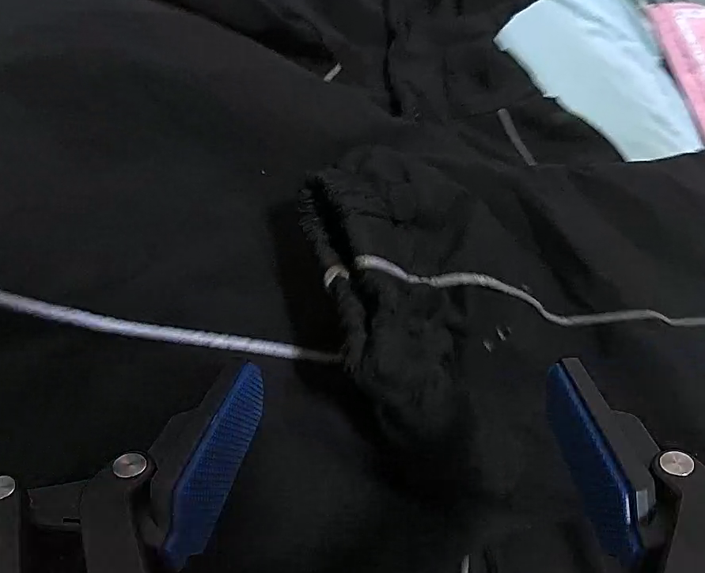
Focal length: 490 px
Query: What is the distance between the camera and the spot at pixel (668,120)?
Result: 51.6 cm
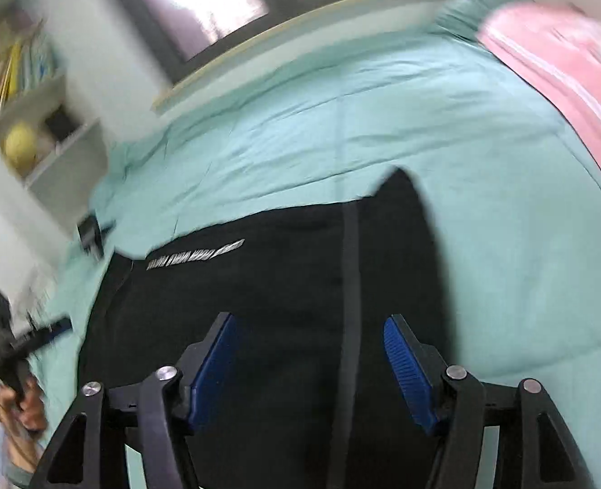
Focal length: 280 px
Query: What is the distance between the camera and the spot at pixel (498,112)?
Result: 32.6 cm
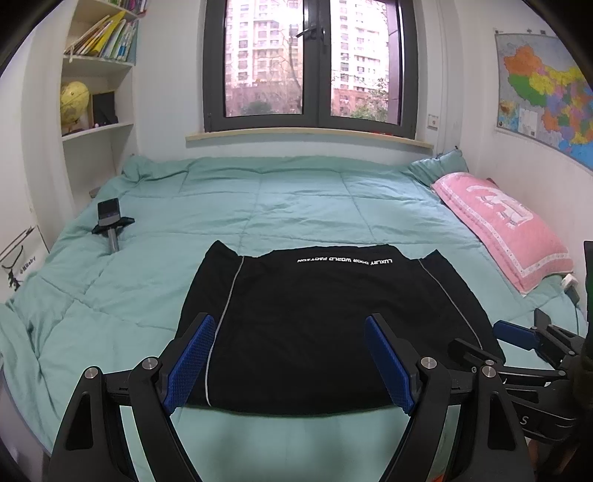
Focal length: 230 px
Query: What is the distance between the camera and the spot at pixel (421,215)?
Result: 73.3 cm
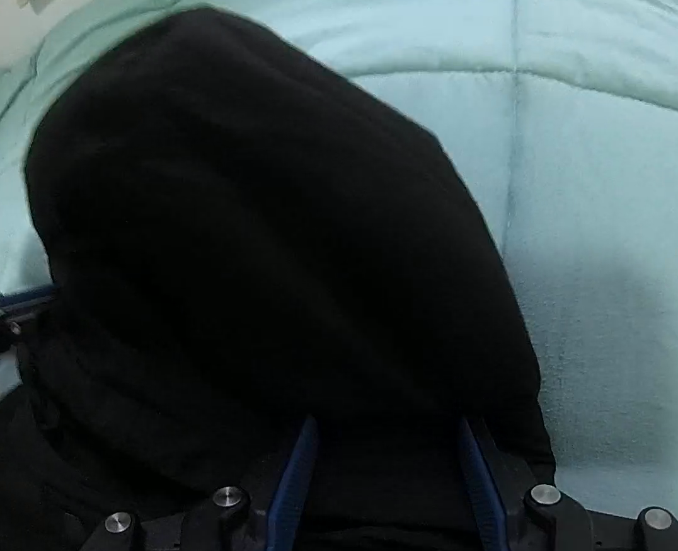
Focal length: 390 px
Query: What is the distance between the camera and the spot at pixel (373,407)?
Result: 10.0 cm
